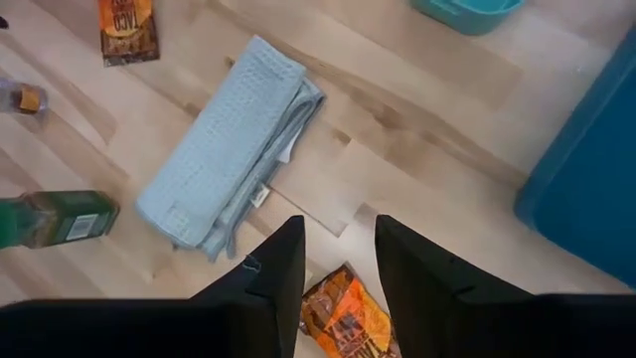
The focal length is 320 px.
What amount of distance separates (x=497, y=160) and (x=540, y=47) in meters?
0.10

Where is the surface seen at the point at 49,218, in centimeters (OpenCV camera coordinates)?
(-24.9, 3.8, 29.8)

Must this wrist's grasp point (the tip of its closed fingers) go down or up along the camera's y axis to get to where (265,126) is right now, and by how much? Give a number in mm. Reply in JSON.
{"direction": "up", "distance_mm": 66}

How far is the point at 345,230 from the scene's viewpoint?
0.32 meters

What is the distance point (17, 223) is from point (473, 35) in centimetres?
43.3

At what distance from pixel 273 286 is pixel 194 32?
14.56 inches

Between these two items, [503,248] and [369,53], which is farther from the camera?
[369,53]

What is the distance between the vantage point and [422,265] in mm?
71

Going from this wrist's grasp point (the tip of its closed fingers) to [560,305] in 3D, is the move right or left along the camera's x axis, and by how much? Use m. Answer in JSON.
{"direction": "right", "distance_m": 0.018}

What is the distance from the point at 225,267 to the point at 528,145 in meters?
0.31

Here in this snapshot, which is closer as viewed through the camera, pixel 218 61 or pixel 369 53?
pixel 369 53

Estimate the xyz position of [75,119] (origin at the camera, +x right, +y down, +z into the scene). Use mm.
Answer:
(-297, -71, 394)

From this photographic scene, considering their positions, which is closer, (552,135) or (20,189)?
(552,135)

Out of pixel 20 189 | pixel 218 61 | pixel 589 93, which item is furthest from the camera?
pixel 20 189

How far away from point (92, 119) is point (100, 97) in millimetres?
28

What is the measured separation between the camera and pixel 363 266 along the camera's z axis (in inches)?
12.21

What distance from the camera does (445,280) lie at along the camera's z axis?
0.211 feet

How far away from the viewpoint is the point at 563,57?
274 mm

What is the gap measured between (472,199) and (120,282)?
390 millimetres

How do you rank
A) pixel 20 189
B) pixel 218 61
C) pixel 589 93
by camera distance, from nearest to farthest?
pixel 589 93 < pixel 218 61 < pixel 20 189

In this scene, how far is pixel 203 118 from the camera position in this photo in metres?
0.33

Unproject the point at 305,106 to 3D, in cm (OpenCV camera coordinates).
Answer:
(-1.0, -6.7, 30.5)

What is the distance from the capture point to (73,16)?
1.308 feet

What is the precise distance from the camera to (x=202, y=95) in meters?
0.35

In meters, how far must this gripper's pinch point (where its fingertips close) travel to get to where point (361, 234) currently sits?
0.21

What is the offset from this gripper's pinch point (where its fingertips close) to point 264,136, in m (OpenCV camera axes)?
(-0.059, -0.057, 0.195)

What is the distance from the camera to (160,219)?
0.33 meters
